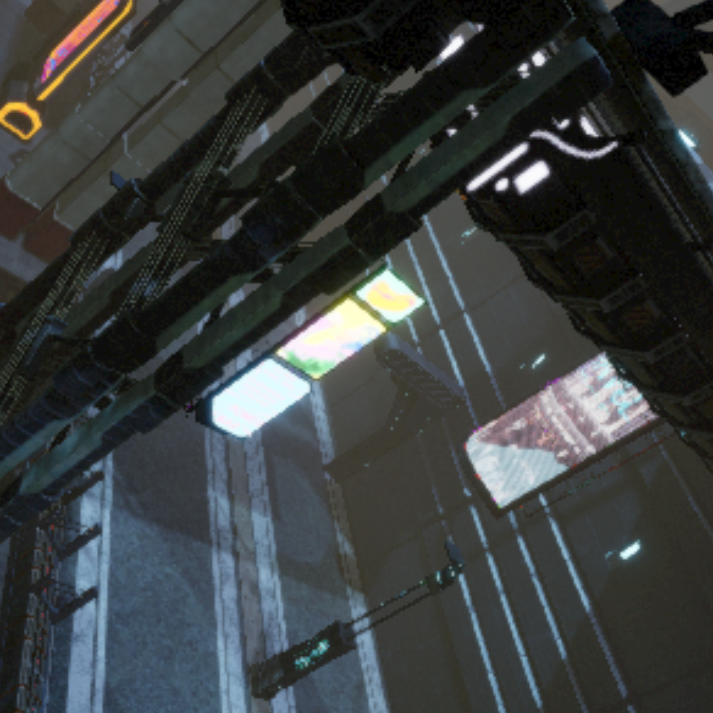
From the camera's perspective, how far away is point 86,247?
34.3ft

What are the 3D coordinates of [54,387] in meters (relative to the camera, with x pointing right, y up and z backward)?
(-3.40, -0.32, -8.91)

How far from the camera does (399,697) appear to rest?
20.2 meters

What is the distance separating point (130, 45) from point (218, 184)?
8.82 meters

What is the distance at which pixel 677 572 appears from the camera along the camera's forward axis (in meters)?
17.2

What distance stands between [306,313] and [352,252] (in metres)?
21.8

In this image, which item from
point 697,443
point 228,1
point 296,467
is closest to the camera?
point 697,443

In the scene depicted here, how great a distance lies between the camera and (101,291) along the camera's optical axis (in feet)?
37.5

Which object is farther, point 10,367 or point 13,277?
point 13,277

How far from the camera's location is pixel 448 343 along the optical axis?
24479mm

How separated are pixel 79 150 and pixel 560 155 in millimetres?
12616

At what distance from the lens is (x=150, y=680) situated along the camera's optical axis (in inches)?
581

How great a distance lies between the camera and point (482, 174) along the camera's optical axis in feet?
26.8

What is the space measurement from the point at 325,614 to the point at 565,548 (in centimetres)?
624

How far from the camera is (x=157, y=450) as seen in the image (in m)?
18.5

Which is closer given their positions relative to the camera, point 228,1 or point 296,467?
point 228,1

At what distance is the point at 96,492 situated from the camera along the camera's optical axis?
16240 mm

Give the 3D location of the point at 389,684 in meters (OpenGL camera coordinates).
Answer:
(0.86, -8.38, -20.50)

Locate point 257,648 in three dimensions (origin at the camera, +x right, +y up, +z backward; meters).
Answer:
(-2.16, -6.35, -17.49)

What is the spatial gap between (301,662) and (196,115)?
11.9 m

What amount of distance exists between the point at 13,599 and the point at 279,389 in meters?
6.67

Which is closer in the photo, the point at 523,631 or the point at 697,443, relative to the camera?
the point at 697,443

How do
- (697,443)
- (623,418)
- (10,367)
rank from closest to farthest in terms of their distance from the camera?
(10,367) < (697,443) < (623,418)
